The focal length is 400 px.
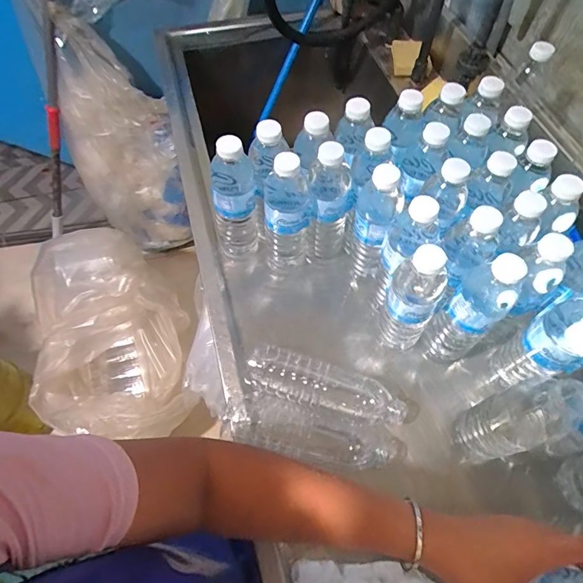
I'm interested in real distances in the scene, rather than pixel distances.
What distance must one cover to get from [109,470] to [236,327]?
0.338m

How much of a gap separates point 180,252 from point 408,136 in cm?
132.2

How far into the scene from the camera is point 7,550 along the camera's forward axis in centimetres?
19.4

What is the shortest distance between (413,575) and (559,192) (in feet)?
1.490

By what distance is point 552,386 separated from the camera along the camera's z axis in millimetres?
443

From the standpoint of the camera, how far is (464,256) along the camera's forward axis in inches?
18.65

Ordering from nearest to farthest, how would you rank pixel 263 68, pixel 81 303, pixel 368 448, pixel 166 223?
pixel 368 448, pixel 263 68, pixel 81 303, pixel 166 223

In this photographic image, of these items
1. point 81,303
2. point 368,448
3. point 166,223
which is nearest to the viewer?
point 368,448

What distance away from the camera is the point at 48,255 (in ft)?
3.872

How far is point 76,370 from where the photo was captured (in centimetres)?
112.7

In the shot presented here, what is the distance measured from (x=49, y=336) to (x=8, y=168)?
140.7 centimetres

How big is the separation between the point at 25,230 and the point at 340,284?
166.2 cm

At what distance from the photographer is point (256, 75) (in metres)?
1.045

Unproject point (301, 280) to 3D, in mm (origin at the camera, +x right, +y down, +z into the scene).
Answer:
(16, -18, 640)

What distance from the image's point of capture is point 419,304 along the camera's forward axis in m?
0.455

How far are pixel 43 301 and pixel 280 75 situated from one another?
38.50 inches

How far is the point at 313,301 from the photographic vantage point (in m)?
0.629

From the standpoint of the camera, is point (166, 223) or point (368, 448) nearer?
point (368, 448)

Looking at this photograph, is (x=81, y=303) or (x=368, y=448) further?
(x=81, y=303)

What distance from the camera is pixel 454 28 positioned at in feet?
2.734

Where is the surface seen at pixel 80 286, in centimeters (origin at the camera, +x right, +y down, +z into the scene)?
(-62.9, -1.6, 118.7)

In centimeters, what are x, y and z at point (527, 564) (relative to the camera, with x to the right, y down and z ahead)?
(19.0, 22.0, 32.0)

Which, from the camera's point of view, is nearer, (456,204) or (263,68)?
(456,204)
